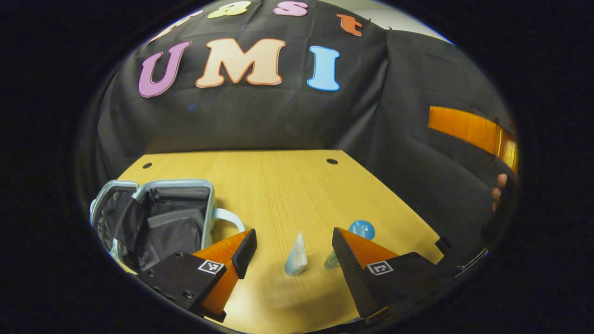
Depth check: is the round blue jar seen at (362,229) in front of the counter seen at (278,186) from the camera's point of view? (yes/no)
Yes
How far does the round blue jar seen at (362,229) sit from the counter seen at (278,186)? Answer in a sentence.
The 3D distance between the counter seen at (278,186) and the round blue jar seen at (362,229) comes to 12 in.
the depth at point (299,66)? Answer in a sentence.
Point (299,66) lies at roughly 19 in from the camera.
